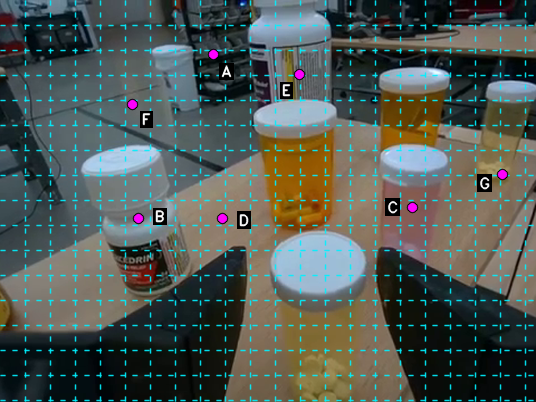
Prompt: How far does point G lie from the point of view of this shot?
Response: 0.237 m

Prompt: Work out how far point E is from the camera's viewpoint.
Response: 0.272 m

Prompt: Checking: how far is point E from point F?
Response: 4.291 m

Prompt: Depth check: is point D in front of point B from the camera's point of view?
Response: no

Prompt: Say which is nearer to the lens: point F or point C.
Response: point C

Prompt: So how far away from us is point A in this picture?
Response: 3.627 m

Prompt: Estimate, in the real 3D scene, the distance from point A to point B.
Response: 3.795 m

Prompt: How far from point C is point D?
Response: 0.125 m

